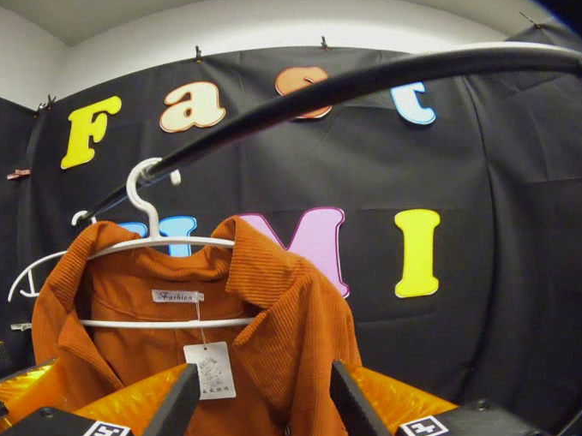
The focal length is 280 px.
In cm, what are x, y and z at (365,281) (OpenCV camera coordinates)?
(23.0, 21.3, 79.0)

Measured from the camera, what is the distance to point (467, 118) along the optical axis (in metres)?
0.861

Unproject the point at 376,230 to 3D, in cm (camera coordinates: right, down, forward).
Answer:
(26.3, 4.0, 81.0)

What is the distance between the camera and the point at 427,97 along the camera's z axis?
0.885 meters

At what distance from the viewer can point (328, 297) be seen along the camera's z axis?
240 mm

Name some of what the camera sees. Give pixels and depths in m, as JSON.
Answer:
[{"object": "paper tag", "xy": [213, 371], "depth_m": 0.254}]

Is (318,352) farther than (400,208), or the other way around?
(400,208)

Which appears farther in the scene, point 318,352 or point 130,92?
point 130,92

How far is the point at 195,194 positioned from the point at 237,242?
664mm

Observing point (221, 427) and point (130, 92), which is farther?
point (130, 92)

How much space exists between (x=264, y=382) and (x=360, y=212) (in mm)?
660

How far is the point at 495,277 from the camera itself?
29.06 inches

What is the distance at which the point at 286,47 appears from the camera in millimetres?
954

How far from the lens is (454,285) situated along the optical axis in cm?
76.9

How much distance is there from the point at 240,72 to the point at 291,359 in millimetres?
1063

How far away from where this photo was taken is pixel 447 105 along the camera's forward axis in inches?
34.49

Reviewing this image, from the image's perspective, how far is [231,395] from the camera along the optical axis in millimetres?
256

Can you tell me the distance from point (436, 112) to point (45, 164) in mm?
1598
